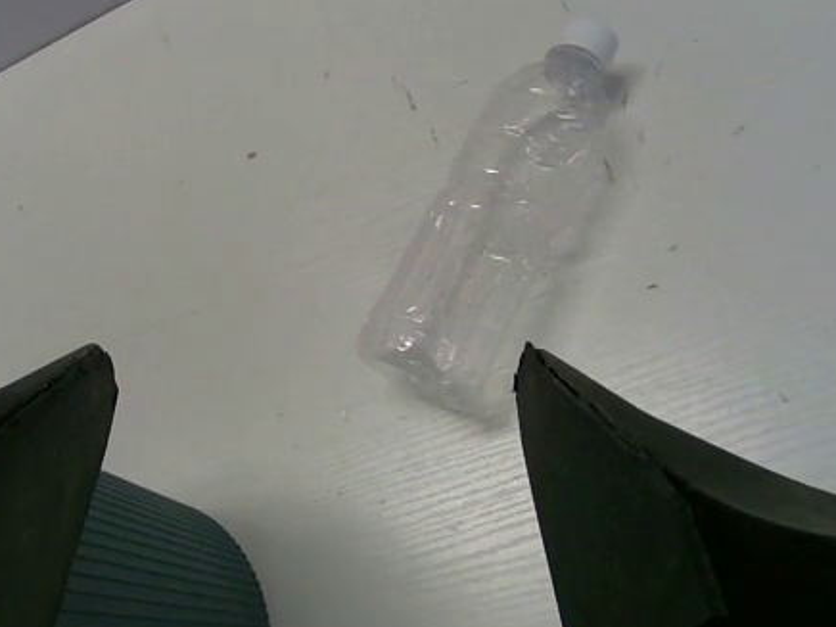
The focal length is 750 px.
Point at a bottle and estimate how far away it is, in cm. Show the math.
Location: (445, 330)
Opposite edges: (423, 396), (589, 20)
Size in pixels = √((589 - 423)² + (396 - 20)²) = 411 px
Actual size ≈ 21.0 cm
Distance = focal length × actual size / size in pixels = 750 × 21.0 / 411 = 38.3 cm
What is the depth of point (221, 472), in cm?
41.1
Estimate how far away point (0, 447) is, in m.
0.101
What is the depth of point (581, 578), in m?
0.109
